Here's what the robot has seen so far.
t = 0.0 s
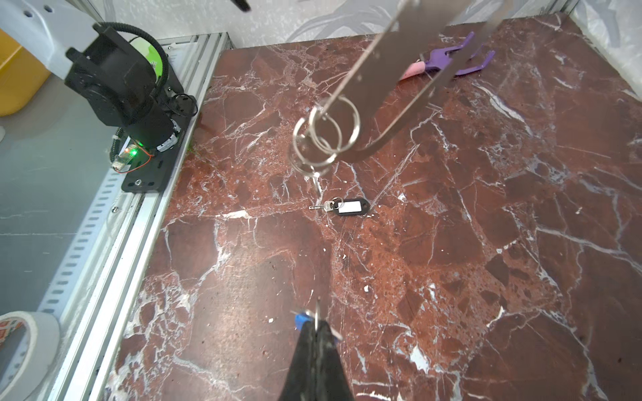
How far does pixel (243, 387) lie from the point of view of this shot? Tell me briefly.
The depth of pixel (243, 387) is 23.3 centimeters.

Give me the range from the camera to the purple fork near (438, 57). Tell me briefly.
The depth at the purple fork near (438, 57) is 41.0 centimeters.

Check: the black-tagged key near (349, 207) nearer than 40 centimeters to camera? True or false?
True.

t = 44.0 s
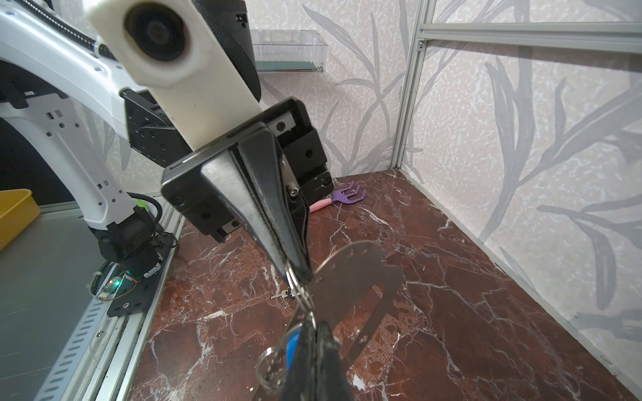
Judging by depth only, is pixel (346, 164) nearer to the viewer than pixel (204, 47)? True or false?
False.

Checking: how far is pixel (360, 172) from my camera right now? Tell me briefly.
The z-distance from the camera to pixel (360, 172) is 87.4 centimeters.

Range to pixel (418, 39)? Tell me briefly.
The depth of pixel (418, 39) is 64.5 centimeters.

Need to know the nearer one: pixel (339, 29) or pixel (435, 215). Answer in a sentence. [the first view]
Of pixel (339, 29) and pixel (435, 215), the camera is closer to pixel (435, 215).

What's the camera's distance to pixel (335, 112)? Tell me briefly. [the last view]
Measured from the camera, pixel (335, 112) is 73.6 centimeters away.

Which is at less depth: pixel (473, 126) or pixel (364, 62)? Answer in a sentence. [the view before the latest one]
Of pixel (473, 126) and pixel (364, 62), nearest the camera position is pixel (364, 62).

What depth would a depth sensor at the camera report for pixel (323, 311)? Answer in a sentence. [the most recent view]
Seen from the camera, pixel (323, 311) lies at a depth of 11.7 centimeters.

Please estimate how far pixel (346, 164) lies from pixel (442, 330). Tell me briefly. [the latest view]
distance from pixel (346, 164) to pixel (442, 330) is roughly 57.8 centimeters

